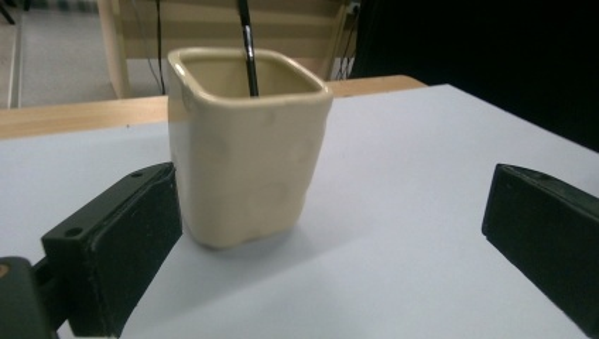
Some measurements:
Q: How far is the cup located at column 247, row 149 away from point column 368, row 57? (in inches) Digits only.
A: 60.3
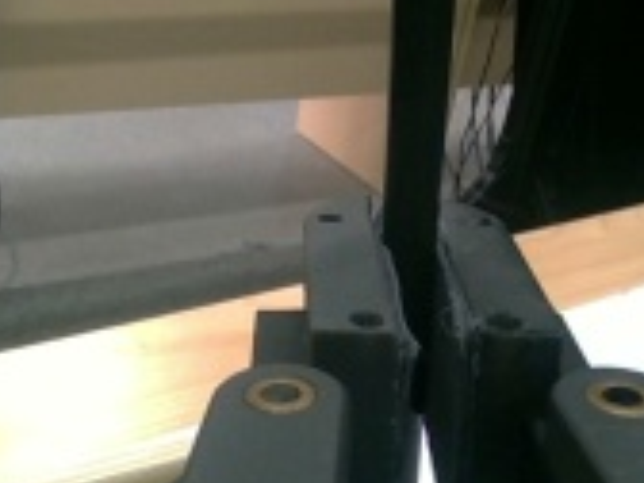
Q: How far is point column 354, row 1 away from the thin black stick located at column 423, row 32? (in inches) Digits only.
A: 67.0
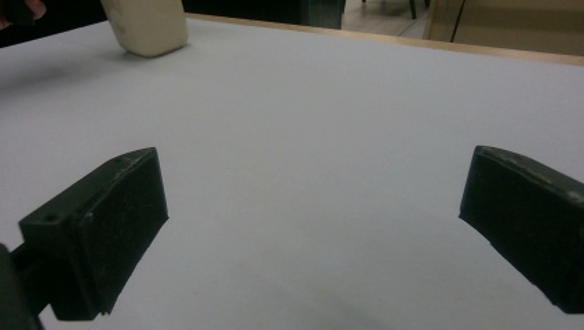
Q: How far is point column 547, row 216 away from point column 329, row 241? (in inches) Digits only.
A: 4.2
